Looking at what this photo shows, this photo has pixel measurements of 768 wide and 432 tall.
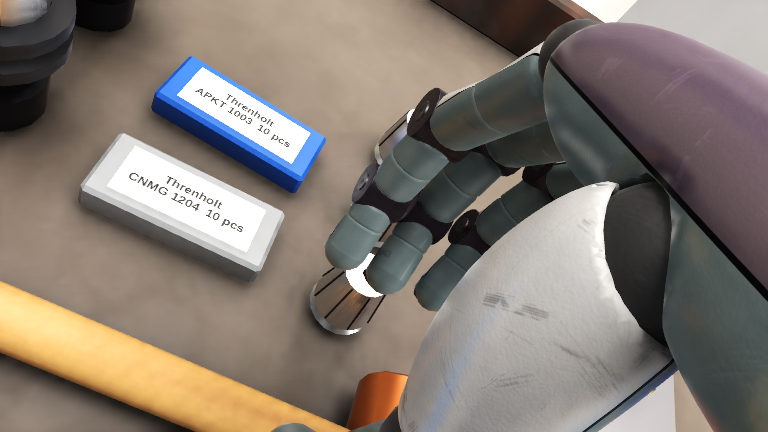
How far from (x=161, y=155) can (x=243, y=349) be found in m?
0.104

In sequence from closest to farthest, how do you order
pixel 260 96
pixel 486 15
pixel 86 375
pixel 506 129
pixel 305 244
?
pixel 506 129 → pixel 86 375 → pixel 305 244 → pixel 260 96 → pixel 486 15

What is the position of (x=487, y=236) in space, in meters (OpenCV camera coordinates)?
(0.033, 0.006, 0.202)

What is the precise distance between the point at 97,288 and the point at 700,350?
268 mm

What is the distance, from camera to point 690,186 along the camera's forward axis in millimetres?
76

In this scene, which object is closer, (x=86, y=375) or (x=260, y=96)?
(x=86, y=375)

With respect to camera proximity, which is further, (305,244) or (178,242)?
(305,244)

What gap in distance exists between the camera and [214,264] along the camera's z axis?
0.310 meters

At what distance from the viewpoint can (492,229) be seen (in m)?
0.200

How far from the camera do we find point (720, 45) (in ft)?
2.615

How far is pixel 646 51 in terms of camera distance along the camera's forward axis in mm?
100

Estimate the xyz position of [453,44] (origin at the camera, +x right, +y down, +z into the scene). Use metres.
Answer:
(0.056, -0.138, 0.514)

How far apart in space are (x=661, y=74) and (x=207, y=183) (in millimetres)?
259

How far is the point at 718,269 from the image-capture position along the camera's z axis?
0.068m

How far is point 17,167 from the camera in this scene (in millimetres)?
295

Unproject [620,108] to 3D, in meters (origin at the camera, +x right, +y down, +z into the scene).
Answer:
(0.035, -0.016, 0.094)

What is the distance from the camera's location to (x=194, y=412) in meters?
0.249

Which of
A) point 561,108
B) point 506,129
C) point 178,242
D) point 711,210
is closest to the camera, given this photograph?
point 711,210

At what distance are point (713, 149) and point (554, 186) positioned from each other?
4.24 inches

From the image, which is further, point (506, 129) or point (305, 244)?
point (305, 244)

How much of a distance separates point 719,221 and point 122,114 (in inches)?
12.73

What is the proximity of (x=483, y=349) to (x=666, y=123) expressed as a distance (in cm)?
3.9

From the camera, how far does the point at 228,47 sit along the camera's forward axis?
1.305 ft
